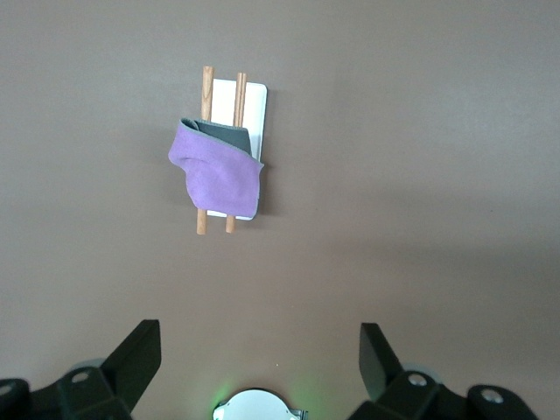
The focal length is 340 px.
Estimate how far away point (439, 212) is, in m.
0.610
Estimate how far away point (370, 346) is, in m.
0.131
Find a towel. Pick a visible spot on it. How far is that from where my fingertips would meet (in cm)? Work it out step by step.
Where the fingertips would meet: at (261, 342), depth ≈ 16.4 cm
Towel: at (220, 168), depth ≈ 48.8 cm
Forward = object depth − fingertip depth = 48.8 − 16.4 = 32.4 cm
Right of the fingertips ≈ -7.8 cm
Down from the fingertips ≈ -12.7 cm
Total distance = √(forward² + right² + down²) = √(32.4² + (-7.8)² + (-12.7)²) = 35.7 cm
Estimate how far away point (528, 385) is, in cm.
67.0
